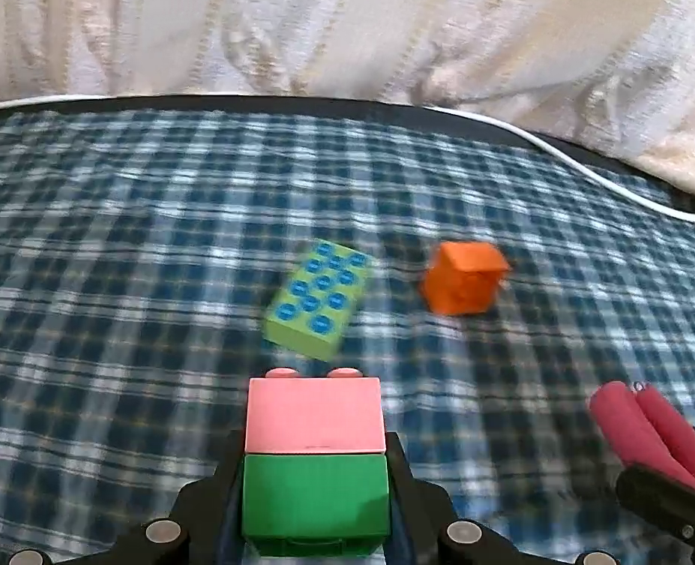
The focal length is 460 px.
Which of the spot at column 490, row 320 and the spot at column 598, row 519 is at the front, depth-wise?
the spot at column 598, row 519

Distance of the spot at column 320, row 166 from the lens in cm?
approximately 30.7 centimeters

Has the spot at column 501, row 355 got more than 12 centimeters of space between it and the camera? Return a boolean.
true

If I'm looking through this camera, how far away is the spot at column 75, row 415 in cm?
approximately 15.5 centimeters

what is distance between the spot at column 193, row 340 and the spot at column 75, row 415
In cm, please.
approximately 6.1 centimeters

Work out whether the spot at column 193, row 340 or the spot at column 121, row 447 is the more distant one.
the spot at column 193, row 340

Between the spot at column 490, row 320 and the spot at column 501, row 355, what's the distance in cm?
approximately 2.2 centimeters

